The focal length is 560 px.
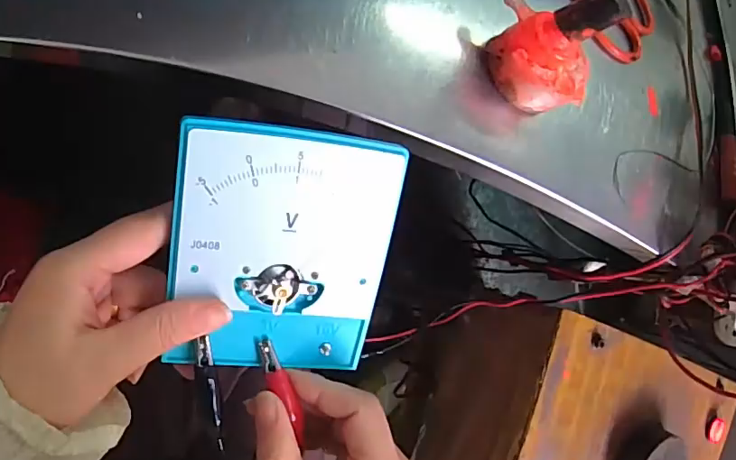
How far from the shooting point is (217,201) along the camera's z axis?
0.725 ft

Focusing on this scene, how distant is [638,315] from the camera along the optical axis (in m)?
1.197

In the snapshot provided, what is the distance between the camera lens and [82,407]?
0.193 metres

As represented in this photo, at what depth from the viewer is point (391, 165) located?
0.798ft

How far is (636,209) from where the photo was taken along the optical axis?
1.099ft

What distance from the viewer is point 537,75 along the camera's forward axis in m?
0.271

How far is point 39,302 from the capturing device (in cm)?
19.3

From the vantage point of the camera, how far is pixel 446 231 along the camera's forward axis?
1.160 meters

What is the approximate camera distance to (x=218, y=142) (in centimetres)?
21.3
